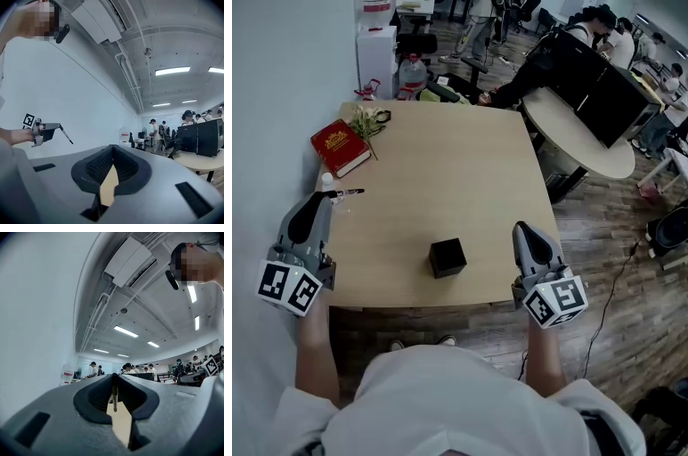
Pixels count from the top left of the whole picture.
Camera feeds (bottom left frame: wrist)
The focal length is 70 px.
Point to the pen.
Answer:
(114, 400)

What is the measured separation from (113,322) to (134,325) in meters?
1.17

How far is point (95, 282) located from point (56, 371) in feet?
7.29

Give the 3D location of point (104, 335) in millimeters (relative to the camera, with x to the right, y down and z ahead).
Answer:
(-538, -602, 4856)

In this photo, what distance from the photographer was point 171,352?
3.87m

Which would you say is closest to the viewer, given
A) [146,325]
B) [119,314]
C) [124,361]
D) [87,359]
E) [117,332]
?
[119,314]

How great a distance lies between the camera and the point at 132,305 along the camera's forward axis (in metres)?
2.38

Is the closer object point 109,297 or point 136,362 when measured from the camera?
point 109,297

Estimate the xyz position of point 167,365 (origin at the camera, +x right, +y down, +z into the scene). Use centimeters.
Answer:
(479.7, 188.8, 457.5)

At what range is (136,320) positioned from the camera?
10.317 feet

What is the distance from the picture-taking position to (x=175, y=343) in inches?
147.30

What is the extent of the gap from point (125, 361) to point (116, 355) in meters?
1.28

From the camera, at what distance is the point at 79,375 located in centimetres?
418.4

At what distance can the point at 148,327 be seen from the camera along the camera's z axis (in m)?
3.54

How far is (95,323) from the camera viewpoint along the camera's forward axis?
7.246 feet

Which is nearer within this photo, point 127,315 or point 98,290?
point 98,290

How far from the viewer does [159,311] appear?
2263 mm

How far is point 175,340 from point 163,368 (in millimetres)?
2676
